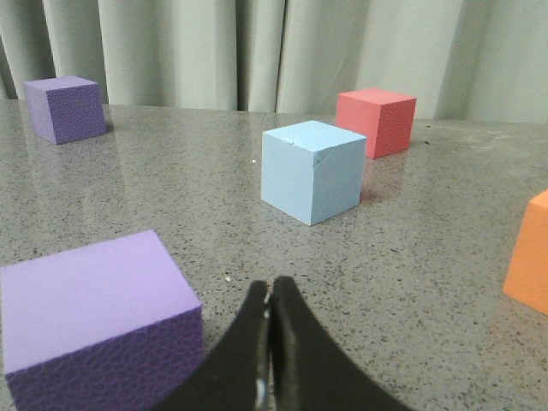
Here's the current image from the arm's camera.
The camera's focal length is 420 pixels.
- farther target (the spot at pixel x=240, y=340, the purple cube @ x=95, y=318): the purple cube @ x=95, y=318
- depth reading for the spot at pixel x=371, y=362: 20.6 centimeters
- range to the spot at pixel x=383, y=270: 27.4 centimeters
